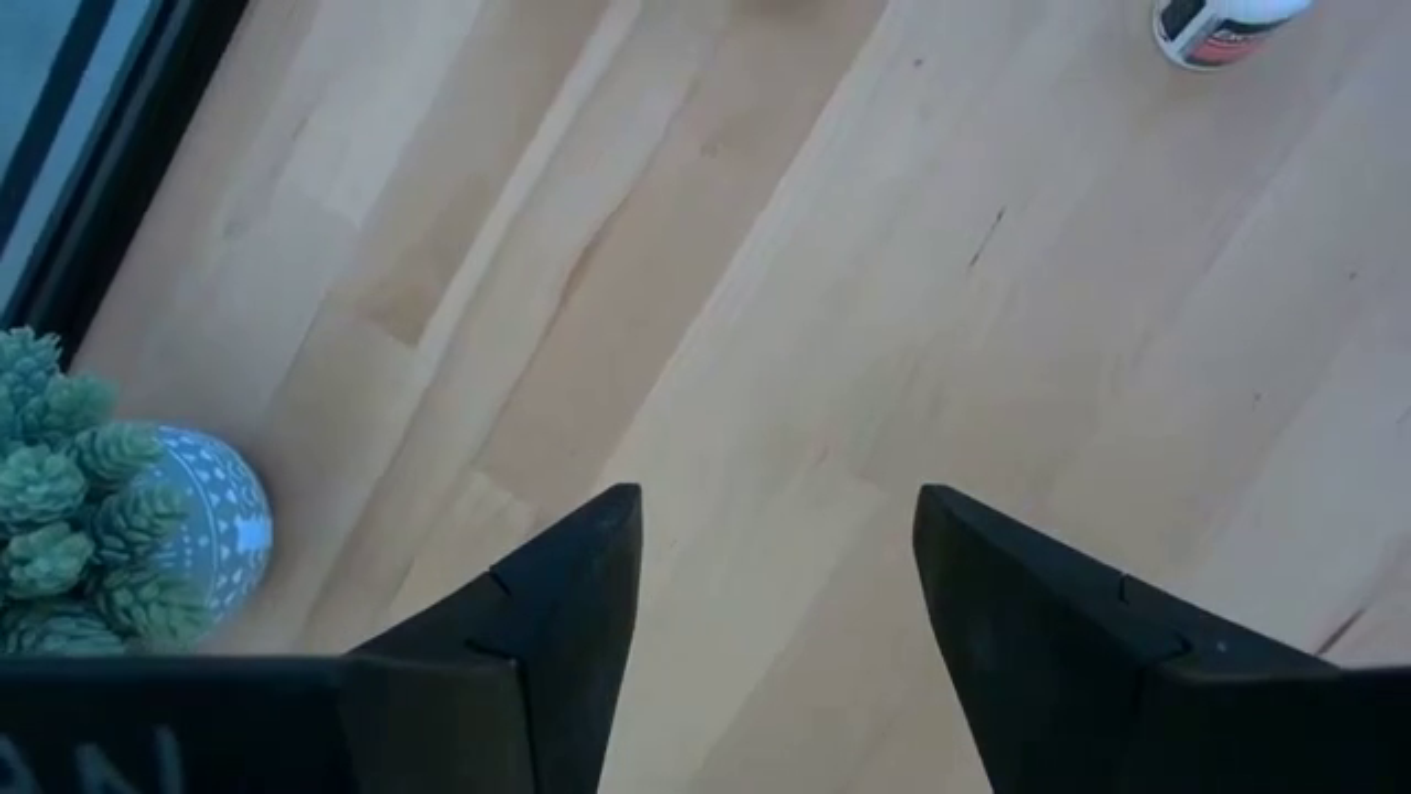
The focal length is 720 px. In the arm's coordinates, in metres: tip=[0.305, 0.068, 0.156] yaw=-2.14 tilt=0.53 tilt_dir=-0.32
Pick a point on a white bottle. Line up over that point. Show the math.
White bottle: at (1213, 31)
Going straight down, the gripper lands at: (801, 523)
Gap right in the picture ≈ 0.126 m
Gap up in the picture ≈ 0.143 m
Picture right, in the arm's axes = (cos(yaw), sin(yaw)) = (cos(-2.14), sin(-2.14)) = (-0.539, -0.842)
Picture up, in the arm's axes = (-sin(yaw), cos(yaw)) = (0.842, -0.539)
Move = gap right × picture right + gap up × picture up = 0.126 × (-0.539, -0.842) + 0.143 × (0.842, -0.539) = (0.052, -0.183) m
Target = tip + move = (0.305, 0.068) + (0.052, -0.183) = (0.357, -0.115) m
Length of the move = √(0.052² + (-0.183)²) = 0.190 m
Lined up already (within 0.02 m)? 0.190 ≥ 0.02, so no
